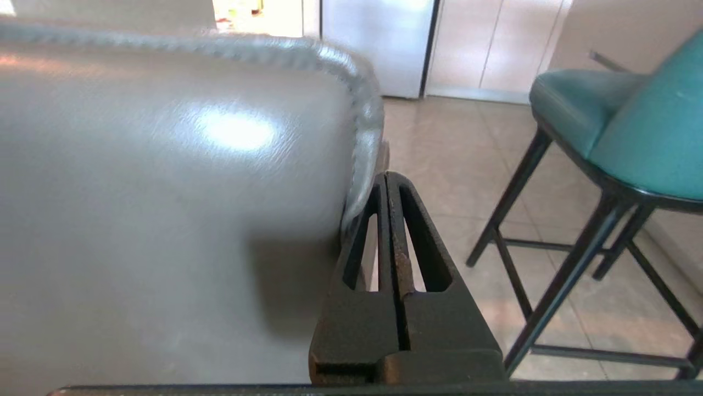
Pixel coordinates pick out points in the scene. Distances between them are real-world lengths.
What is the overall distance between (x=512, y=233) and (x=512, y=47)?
138.1cm

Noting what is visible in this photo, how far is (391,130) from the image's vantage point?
5.920ft

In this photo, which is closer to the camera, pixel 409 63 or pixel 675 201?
pixel 675 201

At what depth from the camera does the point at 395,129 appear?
1818 millimetres

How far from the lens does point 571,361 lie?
888 mm

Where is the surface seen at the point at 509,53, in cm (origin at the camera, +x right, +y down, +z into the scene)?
(93.4, -88.3, 212.0)

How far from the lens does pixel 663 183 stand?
0.520 m

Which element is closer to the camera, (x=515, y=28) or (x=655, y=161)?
(x=655, y=161)

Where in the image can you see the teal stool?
(632, 126)

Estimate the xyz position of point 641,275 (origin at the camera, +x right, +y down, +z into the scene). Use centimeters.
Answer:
(93.4, 24.6, 114.0)

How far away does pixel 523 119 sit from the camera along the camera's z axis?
2.034 m

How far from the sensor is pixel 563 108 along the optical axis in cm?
66.2

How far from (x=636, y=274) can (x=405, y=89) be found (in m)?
1.580

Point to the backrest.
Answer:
(165,165)

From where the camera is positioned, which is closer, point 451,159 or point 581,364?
point 581,364

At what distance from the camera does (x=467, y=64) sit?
2.158 meters

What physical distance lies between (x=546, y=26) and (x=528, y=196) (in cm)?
117.5

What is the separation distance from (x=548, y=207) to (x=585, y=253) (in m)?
0.876

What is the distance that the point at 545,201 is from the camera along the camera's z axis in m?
1.432
